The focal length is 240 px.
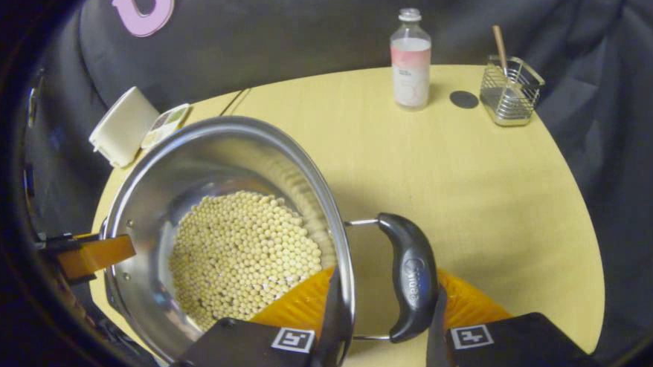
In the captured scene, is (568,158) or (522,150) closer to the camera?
(522,150)

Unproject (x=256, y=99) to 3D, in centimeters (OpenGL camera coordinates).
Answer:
(-14.2, 18.0, -42.5)

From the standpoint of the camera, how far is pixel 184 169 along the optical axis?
0.215 metres

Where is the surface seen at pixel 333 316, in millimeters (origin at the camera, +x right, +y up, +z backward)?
(0, -63, -85)

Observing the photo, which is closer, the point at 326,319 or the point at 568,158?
the point at 326,319

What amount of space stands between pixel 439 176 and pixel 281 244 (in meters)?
0.192

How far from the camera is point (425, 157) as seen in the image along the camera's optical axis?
0.274 m

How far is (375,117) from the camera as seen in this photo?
333 millimetres

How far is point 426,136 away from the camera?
29.3 cm

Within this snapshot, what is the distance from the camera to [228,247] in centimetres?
20.9

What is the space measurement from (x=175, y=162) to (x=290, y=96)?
0.267 m

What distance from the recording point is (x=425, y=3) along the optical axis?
0.272 m

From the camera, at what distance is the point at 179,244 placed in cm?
22.0

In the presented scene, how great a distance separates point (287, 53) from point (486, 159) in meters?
0.419

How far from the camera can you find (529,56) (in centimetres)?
30.6

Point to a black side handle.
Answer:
(409, 275)

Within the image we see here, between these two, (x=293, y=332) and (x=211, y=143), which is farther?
(x=211, y=143)

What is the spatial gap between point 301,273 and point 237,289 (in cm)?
6.4
